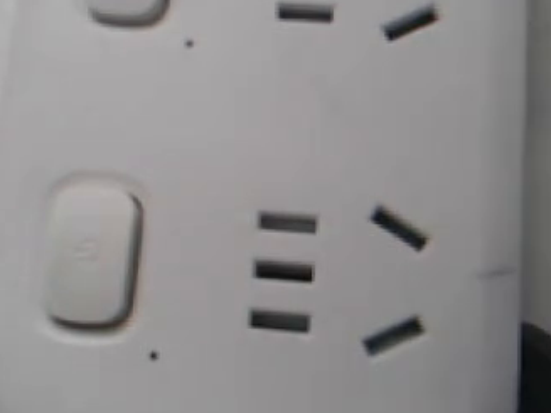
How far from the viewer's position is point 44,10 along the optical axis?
0.378ft

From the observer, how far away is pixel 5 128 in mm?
112

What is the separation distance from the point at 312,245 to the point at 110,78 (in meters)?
0.036

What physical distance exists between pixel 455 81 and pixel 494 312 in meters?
0.031

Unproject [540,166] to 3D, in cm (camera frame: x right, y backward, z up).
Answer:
(4.4, -14.2, 0.7)

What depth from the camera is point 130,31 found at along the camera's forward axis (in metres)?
0.114

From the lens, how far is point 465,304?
0.345 feet

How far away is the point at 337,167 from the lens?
109 millimetres

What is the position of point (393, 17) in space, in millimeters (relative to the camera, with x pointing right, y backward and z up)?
(16, -114, 26)

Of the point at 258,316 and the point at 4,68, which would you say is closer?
the point at 258,316

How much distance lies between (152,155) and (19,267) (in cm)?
2.3

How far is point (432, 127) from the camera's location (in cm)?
11.0

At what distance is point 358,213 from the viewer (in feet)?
0.353

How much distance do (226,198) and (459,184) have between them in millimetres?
30

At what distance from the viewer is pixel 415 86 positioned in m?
0.112

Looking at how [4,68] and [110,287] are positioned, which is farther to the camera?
[4,68]

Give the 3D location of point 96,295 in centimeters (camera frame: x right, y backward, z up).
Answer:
(-2.3, -10.5, -1.1)

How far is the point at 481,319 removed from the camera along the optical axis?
0.105 metres

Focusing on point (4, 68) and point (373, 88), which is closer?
point (373, 88)

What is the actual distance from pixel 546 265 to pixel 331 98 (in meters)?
0.052

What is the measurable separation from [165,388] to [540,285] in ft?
0.221
